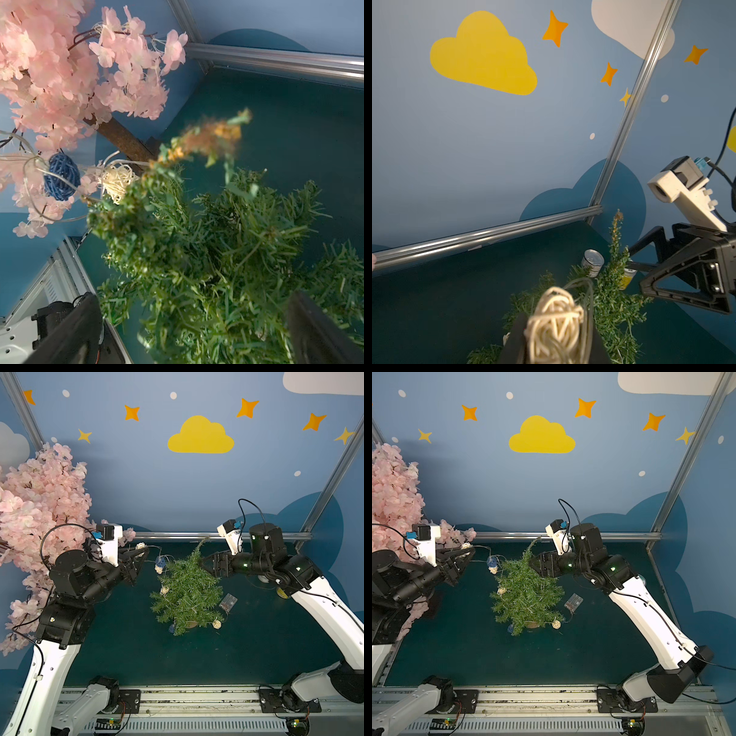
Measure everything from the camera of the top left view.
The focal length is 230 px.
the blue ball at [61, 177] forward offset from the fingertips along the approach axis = 29.2cm.
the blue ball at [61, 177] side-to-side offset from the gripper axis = 22.0cm left.
